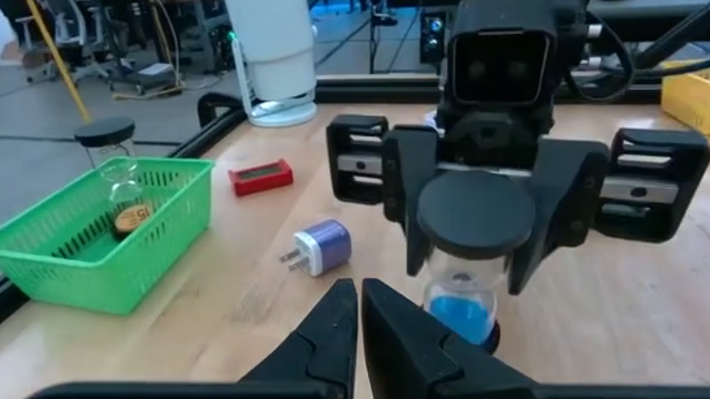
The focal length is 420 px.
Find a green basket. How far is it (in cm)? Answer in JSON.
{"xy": [91, 246], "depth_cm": 36.5}
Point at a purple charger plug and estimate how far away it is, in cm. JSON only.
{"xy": [321, 246], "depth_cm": 29.9}
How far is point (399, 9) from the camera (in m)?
1.062
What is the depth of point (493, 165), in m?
0.226
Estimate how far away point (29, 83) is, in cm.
472.6
